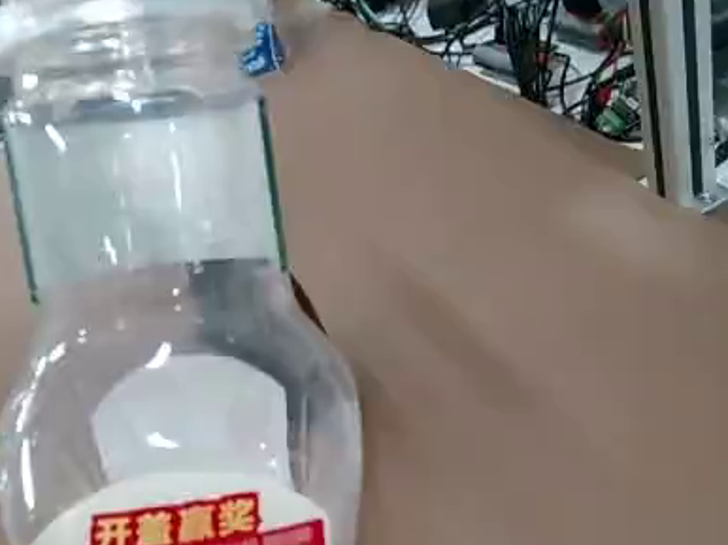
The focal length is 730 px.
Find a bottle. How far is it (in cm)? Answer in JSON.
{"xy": [178, 434], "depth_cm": 10.2}
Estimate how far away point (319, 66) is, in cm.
116.2
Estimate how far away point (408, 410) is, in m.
0.601
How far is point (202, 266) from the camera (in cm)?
10.6
